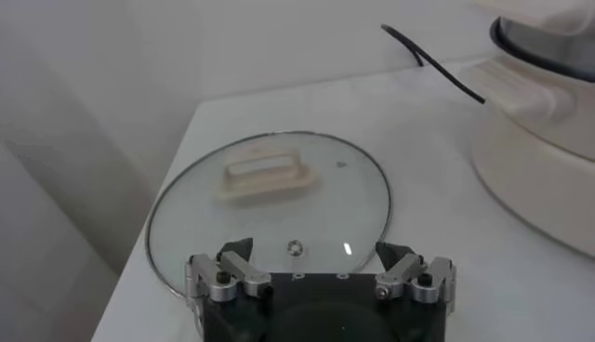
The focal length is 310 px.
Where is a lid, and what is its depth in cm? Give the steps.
Location: (296, 203)
Endpoints: (148, 223), (389, 192)
Span in the image = √((389 − 148)² + (223 − 192)²) = 243 px
Actual span ≈ 28.0 cm
Distance = focal length × actual span / span in the image = 310 × 28.0 / 243 = 35.7 cm
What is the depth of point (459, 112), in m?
0.463
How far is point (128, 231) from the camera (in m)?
0.813
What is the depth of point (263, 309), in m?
0.141
